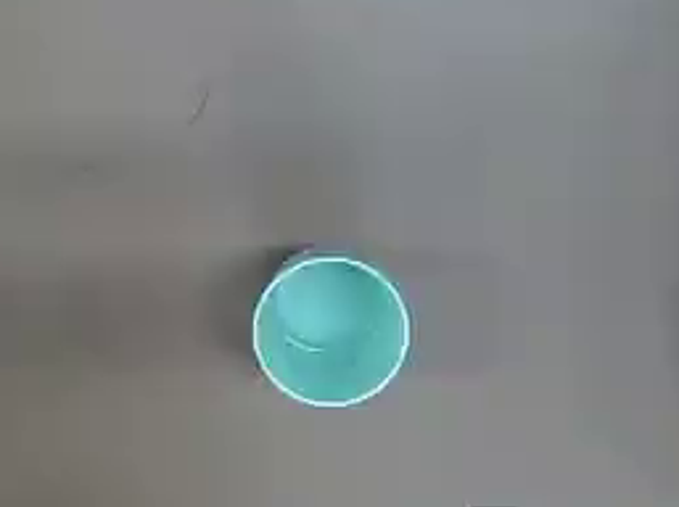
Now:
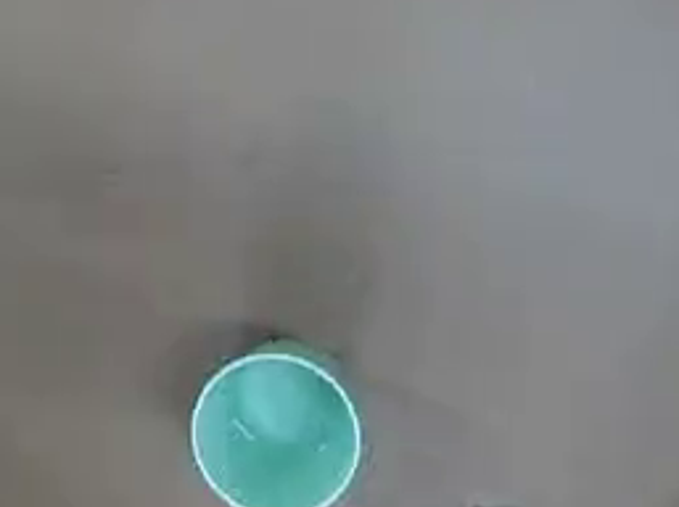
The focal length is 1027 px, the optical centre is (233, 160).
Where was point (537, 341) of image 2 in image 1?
[511, 163]
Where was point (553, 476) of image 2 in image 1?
[568, 270]
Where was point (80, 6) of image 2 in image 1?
out of view
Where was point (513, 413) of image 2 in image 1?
[515, 231]
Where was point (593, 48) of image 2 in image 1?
out of view
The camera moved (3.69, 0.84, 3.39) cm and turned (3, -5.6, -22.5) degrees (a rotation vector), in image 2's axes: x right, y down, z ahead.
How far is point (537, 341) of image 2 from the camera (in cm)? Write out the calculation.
Same point in image 1: (511, 163)
Lens distortion: small
With the camera's turn undone = (511, 163) rotated by (-3, 5.6, 22.5) degrees = (587, 346)
Disparity in x = 587 - 537 = 50 px
Pixels from centre = 587 - 233 = 354 px
Depth = (focal length * move right - pixels from centre * move ahead) / disparity = (1027 * 3.69 - 354 * 3.39) / 50 = (3789.63 - 1200.06) / 50 = 2589.57 / 50 = 51.8 cm
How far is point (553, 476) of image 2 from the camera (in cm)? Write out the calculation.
Same point in image 1: (568, 270)
Lens distortion: small
With the camera's turn undone = (568, 270) rotated by (-3, 5.6, 22.5) degrees = (602, 474)
Disparity in x = 602 - 553 = 49 px
Pixels from centre = 602 - 233 = 369 px
Depth = (focal length * move right - pixels from centre * move ahead) / disparity = (1027 * 3.69 - 369 * 3.39) / 49 = (3789.63 - 1250.91) / 49 = 2538.72 / 49 = 51.8 cm
